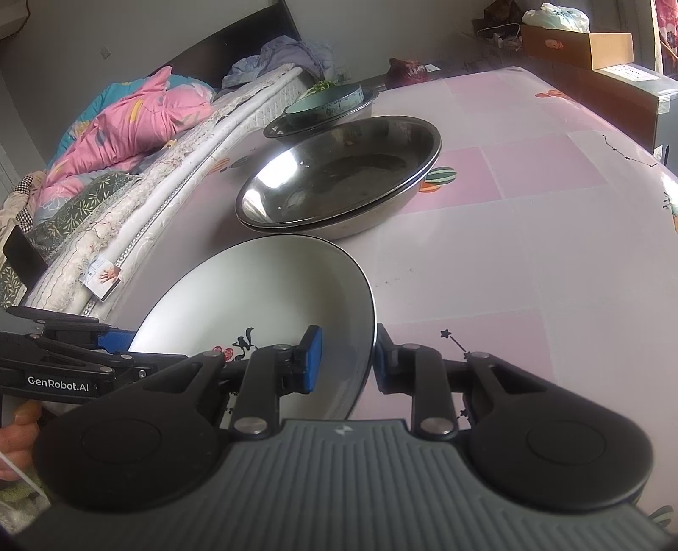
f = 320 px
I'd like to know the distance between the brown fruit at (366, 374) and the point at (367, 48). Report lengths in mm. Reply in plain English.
This image doesn't seem to have a brown fruit in it.
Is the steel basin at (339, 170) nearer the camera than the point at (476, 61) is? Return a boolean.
True
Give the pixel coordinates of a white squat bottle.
This photo doesn't show any white squat bottle.
